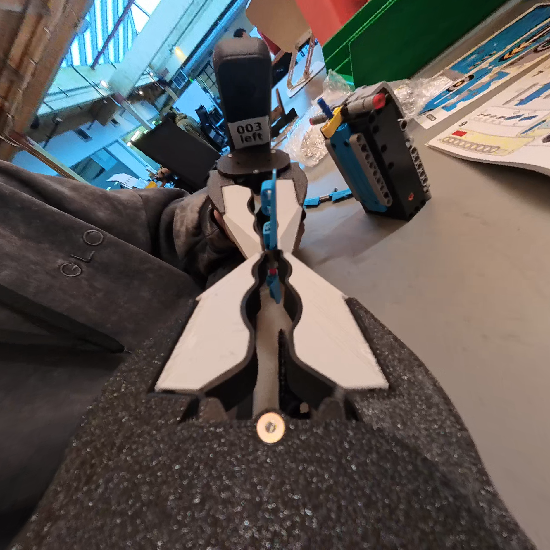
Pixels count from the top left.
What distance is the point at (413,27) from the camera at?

35.3 cm

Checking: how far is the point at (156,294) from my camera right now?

34.1 cm

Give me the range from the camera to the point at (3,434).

17.4 cm

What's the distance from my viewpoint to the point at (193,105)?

501.0 cm

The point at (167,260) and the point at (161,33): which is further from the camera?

the point at (161,33)

